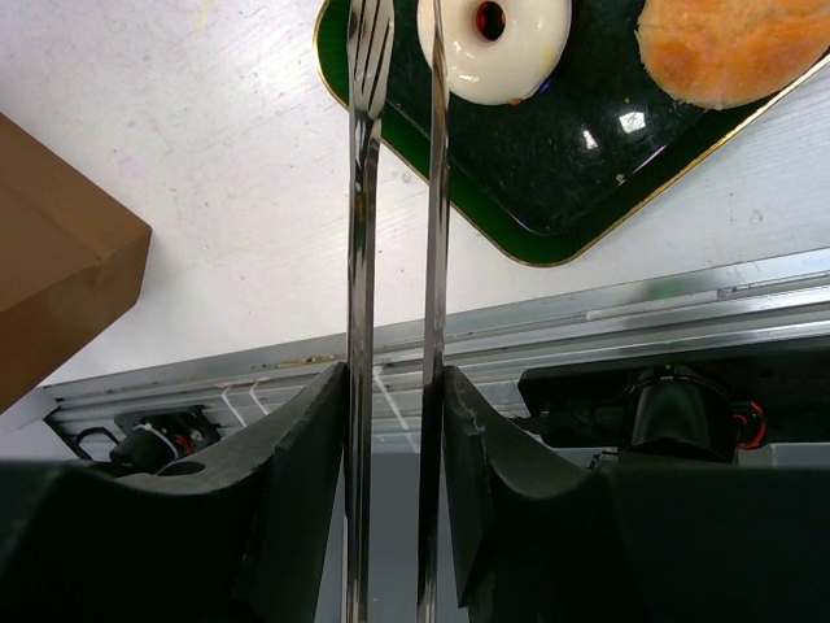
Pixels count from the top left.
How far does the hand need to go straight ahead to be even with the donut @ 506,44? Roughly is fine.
Around 15cm forward.
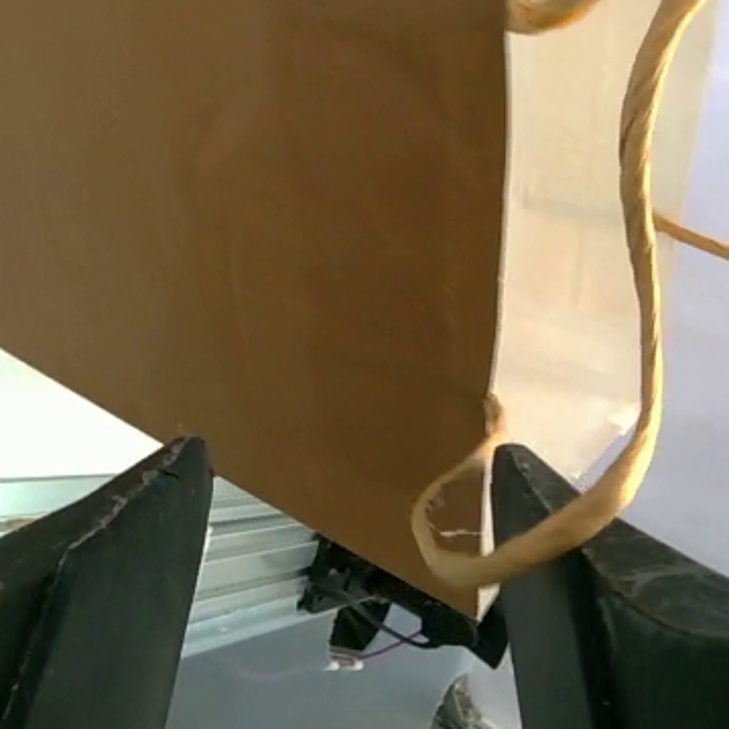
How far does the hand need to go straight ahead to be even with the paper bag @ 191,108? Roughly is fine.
Around 8cm forward.
